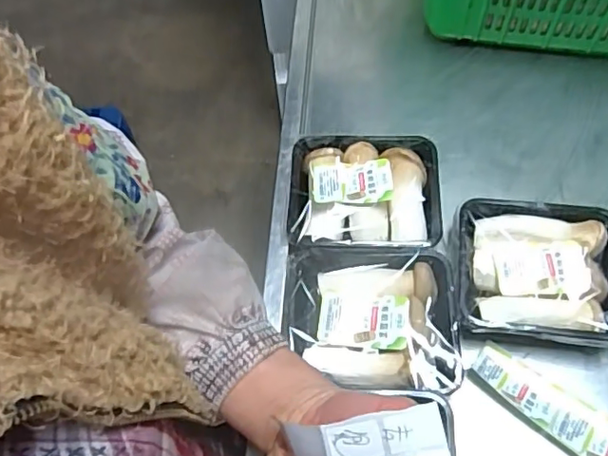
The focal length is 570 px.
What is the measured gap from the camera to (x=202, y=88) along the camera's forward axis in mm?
2071

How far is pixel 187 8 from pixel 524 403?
78.67 inches

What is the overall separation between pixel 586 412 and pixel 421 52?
1.643 feet

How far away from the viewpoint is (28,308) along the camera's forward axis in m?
0.201

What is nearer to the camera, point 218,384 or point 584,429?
point 218,384

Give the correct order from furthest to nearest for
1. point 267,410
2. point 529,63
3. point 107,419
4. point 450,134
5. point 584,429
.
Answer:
point 529,63 > point 450,134 > point 584,429 > point 267,410 > point 107,419

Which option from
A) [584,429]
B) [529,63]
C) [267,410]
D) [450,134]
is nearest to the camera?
[267,410]

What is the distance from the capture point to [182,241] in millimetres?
378

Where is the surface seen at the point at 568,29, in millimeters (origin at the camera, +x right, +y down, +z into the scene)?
(333, -250, 707)

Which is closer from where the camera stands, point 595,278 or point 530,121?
point 595,278

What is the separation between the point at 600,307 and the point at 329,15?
553 mm

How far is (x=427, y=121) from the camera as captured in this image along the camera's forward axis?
699mm

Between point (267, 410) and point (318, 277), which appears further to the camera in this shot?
point (318, 277)

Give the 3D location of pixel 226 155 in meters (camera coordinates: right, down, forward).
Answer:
(-0.276, -0.259, 2.024)

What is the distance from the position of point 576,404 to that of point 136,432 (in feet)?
1.376

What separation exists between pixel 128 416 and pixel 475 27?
66.8cm

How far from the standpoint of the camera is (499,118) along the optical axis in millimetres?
702

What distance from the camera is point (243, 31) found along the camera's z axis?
199.4cm

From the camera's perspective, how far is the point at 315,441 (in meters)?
0.280

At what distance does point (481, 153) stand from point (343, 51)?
256mm

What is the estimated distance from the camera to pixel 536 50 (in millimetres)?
758

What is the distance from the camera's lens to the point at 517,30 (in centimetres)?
72.5

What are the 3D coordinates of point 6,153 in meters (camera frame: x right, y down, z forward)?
(-0.102, -0.025, 0.195)
